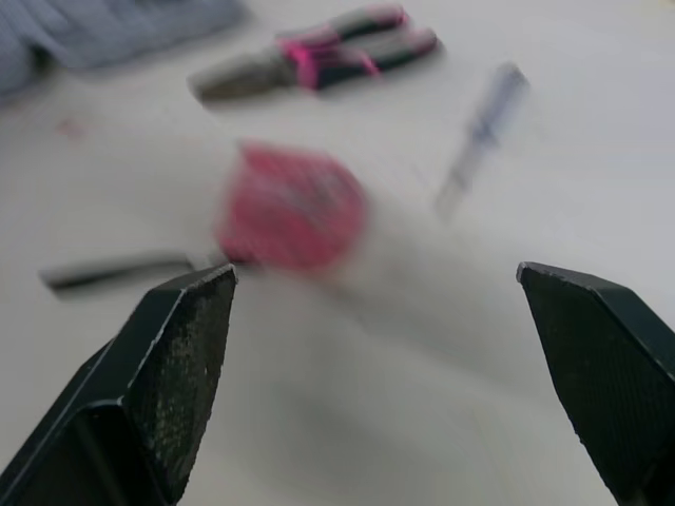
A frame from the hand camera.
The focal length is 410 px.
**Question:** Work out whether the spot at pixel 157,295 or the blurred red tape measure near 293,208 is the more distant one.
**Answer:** The blurred red tape measure near 293,208 is farther.

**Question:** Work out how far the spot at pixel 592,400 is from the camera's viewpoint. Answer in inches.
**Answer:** I'd estimate 2.9 in.

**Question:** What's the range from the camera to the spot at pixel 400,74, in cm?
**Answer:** 26.0 cm or so.

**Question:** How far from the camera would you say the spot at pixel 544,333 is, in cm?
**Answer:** Around 9.2 cm.

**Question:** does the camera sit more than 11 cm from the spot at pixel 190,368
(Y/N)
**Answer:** N

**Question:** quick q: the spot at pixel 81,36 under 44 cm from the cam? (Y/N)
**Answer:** Y

